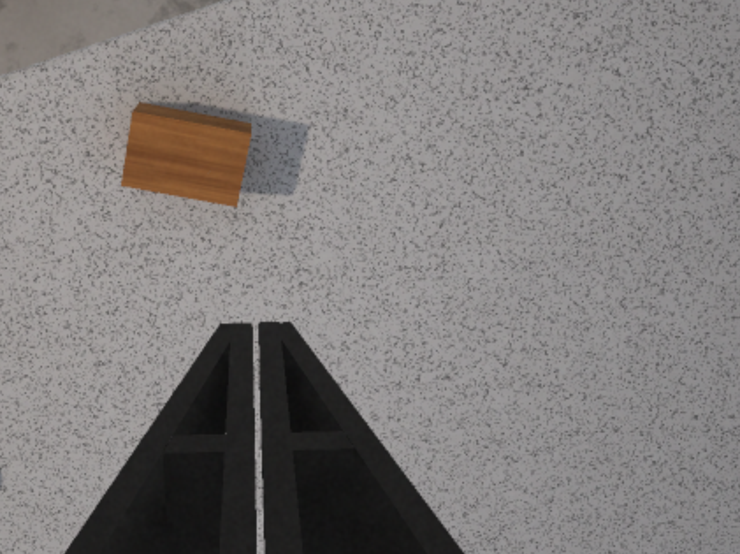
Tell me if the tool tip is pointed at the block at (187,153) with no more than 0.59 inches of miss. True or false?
false
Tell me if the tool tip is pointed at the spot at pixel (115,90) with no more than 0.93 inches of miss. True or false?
false
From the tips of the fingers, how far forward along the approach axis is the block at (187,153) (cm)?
roughly 21.7 centimeters
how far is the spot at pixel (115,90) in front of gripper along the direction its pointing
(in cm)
roughly 23.7 centimeters
